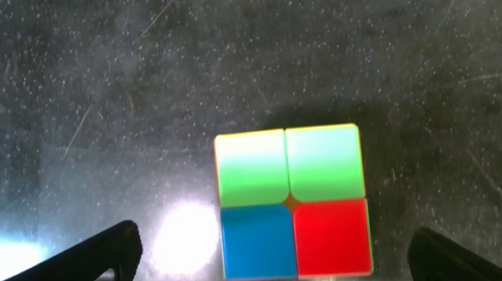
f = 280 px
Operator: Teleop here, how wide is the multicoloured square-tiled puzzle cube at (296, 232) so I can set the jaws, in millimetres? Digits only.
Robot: 49
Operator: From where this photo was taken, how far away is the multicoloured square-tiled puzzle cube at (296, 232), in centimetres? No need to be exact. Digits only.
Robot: 10
